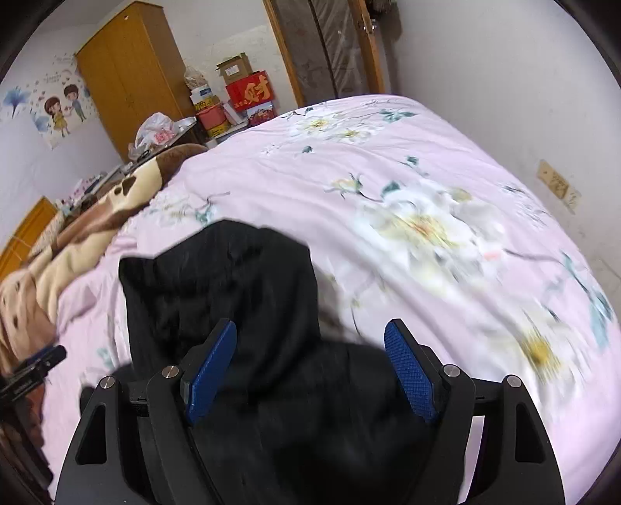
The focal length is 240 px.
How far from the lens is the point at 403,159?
14.79 inches

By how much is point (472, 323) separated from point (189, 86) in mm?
2595

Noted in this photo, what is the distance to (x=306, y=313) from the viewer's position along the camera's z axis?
20.5cm

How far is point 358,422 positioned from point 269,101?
2.460 metres

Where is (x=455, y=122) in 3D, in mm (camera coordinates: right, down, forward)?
(975, -929, 1170)

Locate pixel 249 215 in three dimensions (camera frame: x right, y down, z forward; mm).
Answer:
(-107, -85, 421)

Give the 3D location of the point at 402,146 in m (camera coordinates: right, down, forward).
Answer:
(0.185, -0.227, 0.405)

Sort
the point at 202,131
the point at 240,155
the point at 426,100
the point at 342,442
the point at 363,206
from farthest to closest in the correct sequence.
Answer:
the point at 202,131, the point at 426,100, the point at 240,155, the point at 363,206, the point at 342,442

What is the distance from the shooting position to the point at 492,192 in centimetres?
25.5

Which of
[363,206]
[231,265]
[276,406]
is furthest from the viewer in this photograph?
[363,206]

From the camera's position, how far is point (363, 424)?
16.2 cm

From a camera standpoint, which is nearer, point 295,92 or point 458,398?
point 458,398

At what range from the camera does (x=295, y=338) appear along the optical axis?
0.663ft

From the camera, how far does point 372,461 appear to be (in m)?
0.141

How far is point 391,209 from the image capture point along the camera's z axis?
1.056ft

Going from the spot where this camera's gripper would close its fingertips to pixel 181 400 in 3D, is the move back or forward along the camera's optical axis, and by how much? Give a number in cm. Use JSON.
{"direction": "back", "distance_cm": 6.9}

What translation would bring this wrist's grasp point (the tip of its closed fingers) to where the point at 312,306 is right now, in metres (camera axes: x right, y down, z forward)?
(0.002, 0.002, 0.078)

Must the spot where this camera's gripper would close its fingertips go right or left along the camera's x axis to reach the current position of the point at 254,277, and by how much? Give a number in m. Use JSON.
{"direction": "left", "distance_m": 0.049}

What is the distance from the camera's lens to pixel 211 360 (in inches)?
3.15

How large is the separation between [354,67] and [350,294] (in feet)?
9.356

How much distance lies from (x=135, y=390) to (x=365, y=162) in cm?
46.4

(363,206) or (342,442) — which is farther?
(363,206)

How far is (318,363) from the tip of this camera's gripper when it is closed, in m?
0.097

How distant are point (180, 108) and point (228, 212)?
73.84 inches

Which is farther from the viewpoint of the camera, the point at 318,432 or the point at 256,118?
the point at 256,118

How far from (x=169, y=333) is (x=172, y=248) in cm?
16.2

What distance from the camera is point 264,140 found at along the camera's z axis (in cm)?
68.8
